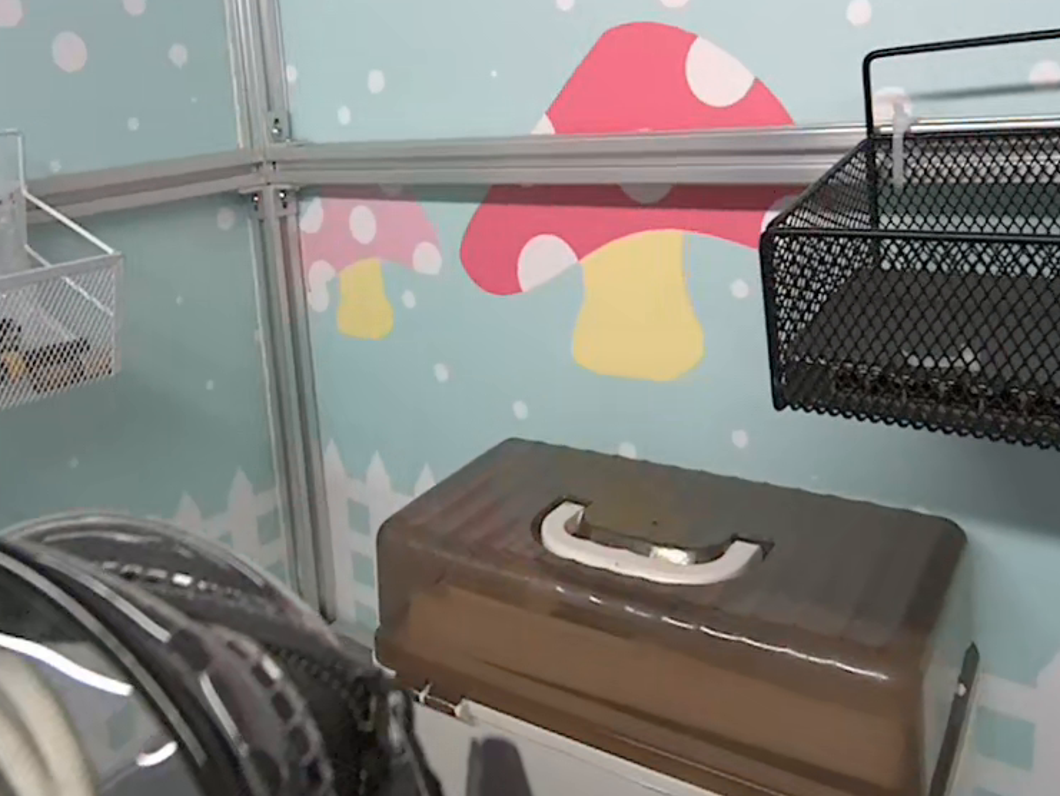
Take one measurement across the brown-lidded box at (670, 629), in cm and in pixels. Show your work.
Actual size: about 17.7 cm
Opposite edges: (644, 766), (700, 472)
Apparent size = sqrt((700 - 644)^2 + (766 - 472)^2) = 299 px
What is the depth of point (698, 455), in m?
0.67
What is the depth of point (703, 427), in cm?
66.7
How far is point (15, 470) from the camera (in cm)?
74.9
